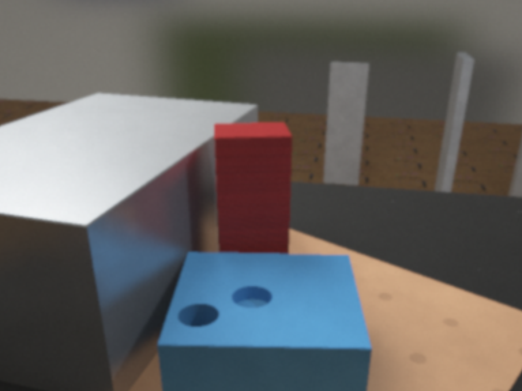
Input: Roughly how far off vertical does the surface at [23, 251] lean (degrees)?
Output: 0°
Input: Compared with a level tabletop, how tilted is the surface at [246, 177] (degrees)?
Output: 90°
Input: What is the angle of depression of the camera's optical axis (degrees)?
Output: 22°
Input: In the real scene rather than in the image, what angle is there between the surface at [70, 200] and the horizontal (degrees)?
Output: 0°
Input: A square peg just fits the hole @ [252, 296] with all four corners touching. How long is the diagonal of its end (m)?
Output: 0.02 metres
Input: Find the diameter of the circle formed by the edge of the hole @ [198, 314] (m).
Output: 0.02 metres
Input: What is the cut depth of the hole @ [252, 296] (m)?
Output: 0.01 metres
